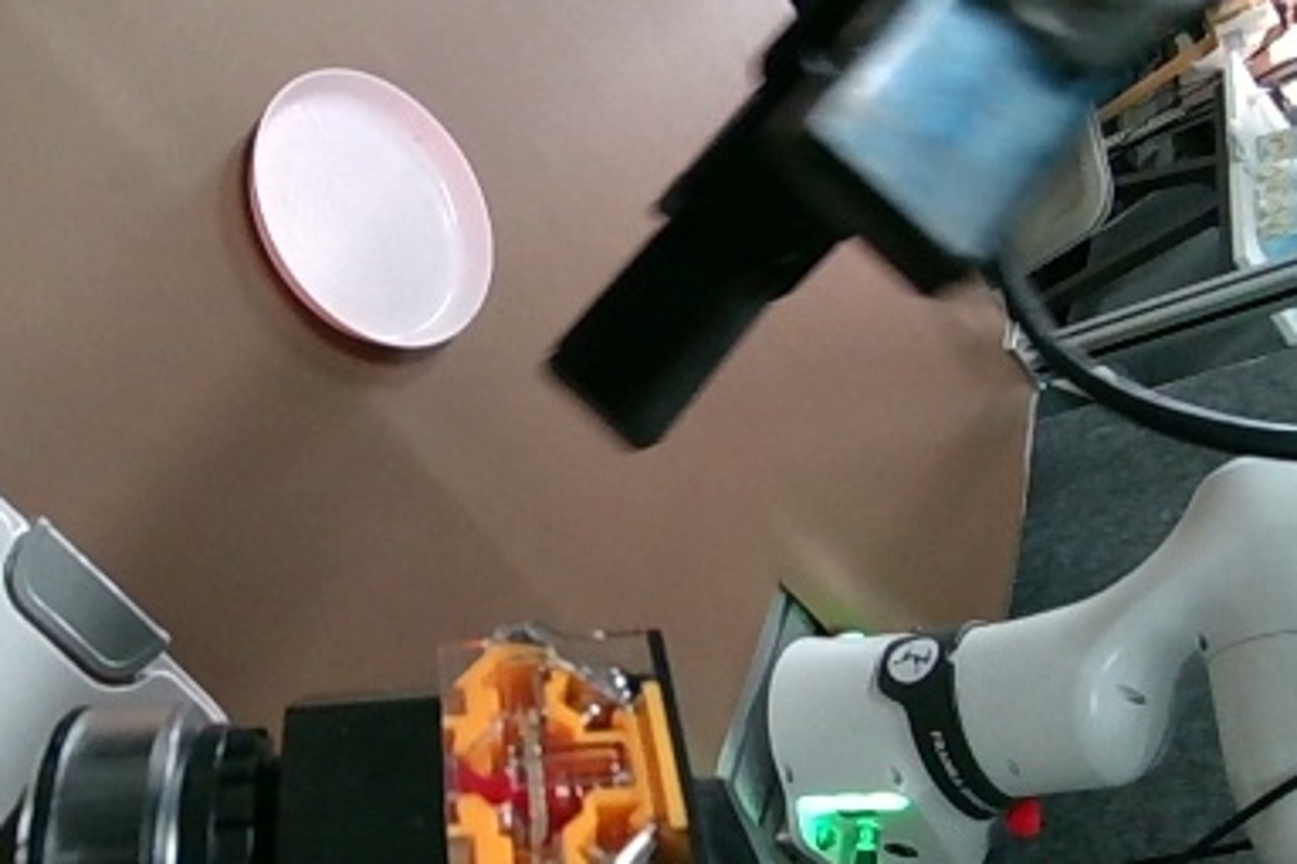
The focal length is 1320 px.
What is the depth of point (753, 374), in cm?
109.0
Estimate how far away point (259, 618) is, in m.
0.69
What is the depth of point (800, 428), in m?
1.11
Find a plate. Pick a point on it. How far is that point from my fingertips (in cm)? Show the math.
Where the fingertips would meet: pixel (386, 833), depth ≈ 16.4 cm
Plate: pixel (370, 211), depth ≈ 84.3 cm
Ahead = object depth - fingertip depth = 84.3 - 16.4 = 67.9 cm
Right of the fingertips ≈ -5.2 cm
Down from the fingertips ≈ -14.2 cm
Straight-line distance = √(ahead² + right² + down²) = √(67.9² + (-5.2)² + (-14.2)²) = 69.6 cm
